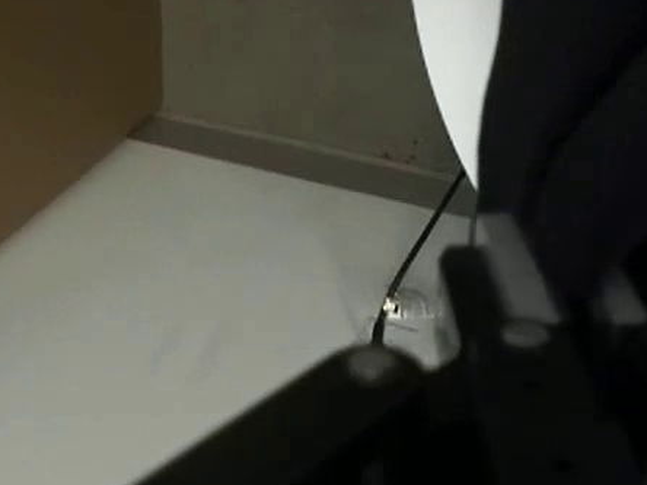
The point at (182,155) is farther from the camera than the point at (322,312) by 0.35 m.
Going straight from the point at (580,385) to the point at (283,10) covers 1.58 m.
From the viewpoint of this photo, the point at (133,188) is 1.64 m away.
